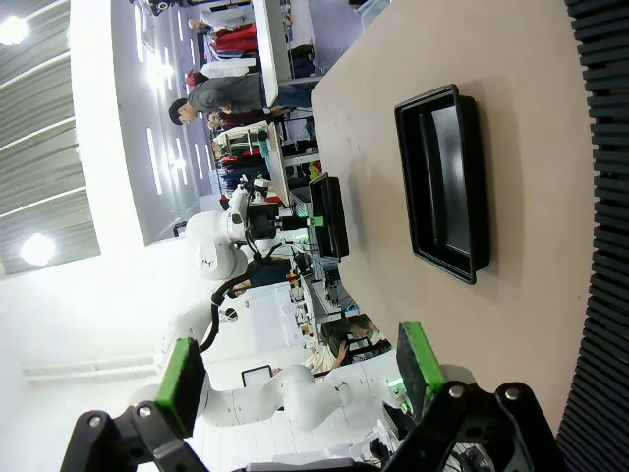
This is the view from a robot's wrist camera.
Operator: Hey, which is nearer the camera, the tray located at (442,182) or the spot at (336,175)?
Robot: The tray located at (442,182)
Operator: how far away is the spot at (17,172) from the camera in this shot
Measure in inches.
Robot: 140.7 in
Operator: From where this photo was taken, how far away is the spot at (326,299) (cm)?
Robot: 331.6 cm
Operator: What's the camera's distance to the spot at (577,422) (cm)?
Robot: 19.6 cm
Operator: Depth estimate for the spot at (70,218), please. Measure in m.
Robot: 3.929 m
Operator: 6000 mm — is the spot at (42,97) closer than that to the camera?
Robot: Yes
